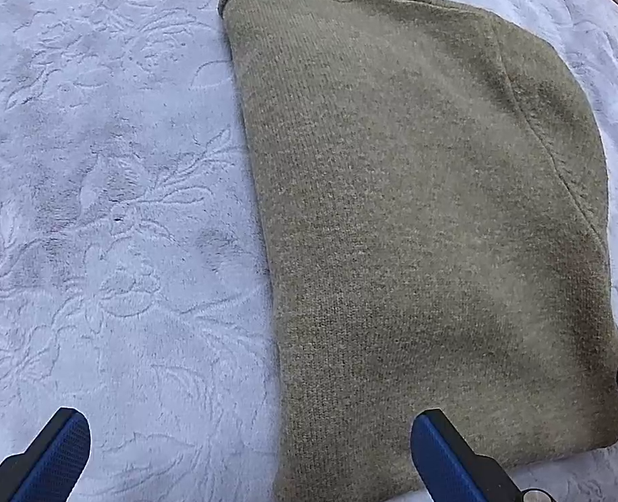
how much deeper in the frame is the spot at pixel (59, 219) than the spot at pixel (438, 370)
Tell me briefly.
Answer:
The spot at pixel (59, 219) is farther by 5.8 centimetres.
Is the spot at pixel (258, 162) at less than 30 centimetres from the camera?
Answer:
Yes.
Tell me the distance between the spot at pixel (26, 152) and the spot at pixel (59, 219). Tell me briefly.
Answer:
Straight line: 5.8 centimetres.
